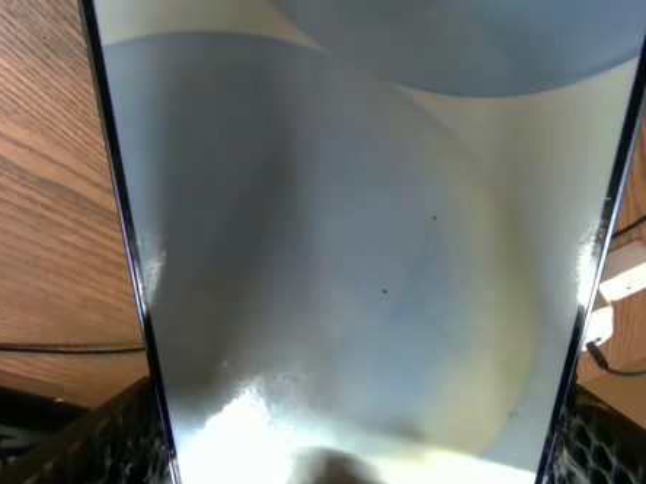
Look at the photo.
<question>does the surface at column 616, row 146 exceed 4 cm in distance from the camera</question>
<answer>yep</answer>
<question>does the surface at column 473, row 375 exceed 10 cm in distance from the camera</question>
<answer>nope</answer>
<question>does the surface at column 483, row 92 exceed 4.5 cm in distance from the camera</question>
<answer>yep</answer>
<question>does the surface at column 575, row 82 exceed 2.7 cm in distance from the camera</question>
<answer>yep</answer>
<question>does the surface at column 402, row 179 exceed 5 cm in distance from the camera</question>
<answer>yep</answer>
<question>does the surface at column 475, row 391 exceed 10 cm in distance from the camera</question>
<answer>nope</answer>
